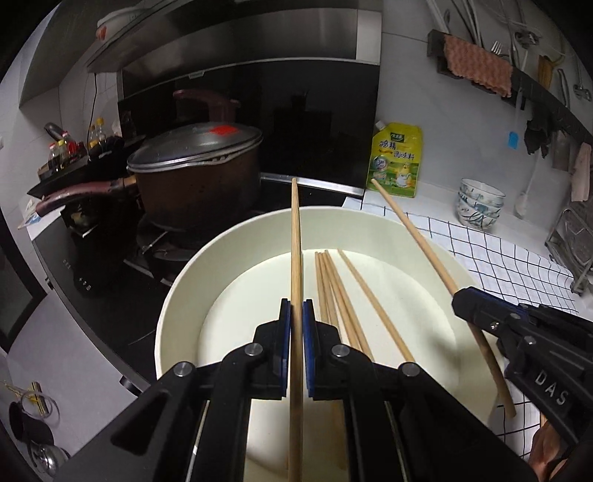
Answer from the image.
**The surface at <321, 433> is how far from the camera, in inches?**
5in

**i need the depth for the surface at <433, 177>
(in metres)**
0.47m

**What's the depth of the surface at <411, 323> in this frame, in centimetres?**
21cm

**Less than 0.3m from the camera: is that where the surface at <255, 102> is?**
no

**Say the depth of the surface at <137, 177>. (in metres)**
0.22m

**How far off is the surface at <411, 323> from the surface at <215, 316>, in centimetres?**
20cm

